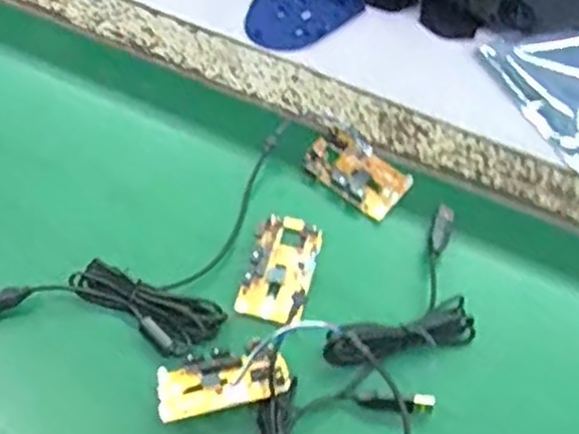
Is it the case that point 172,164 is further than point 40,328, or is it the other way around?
point 172,164

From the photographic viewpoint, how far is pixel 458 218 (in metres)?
0.532

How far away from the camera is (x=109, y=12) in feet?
2.092

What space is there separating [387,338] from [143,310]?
0.533ft

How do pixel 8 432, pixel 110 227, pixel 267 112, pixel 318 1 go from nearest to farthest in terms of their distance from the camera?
pixel 8 432 < pixel 110 227 < pixel 267 112 < pixel 318 1

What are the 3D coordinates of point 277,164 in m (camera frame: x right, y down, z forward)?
(-0.009, -0.040, 0.560)

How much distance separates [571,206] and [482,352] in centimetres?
15.0

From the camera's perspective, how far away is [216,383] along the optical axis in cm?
46.0

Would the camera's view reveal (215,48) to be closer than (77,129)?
No

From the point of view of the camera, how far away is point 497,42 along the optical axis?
63.7cm

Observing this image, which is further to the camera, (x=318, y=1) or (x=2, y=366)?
(x=318, y=1)

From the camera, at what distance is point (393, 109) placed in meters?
0.597

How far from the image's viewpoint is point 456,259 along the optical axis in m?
0.516

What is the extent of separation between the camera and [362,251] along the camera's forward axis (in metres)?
0.528

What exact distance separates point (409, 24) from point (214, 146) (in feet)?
0.727

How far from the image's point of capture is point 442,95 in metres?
0.609

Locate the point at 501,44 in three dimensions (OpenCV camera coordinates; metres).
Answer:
(0.188, -0.154, 0.636)

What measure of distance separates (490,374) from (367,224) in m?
0.140

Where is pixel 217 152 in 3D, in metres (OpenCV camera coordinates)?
(-0.056, -0.050, 0.562)

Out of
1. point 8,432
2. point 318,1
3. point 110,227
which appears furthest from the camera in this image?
point 318,1

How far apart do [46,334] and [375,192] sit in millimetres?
251

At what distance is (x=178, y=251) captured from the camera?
516 millimetres

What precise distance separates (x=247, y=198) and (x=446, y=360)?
0.187m
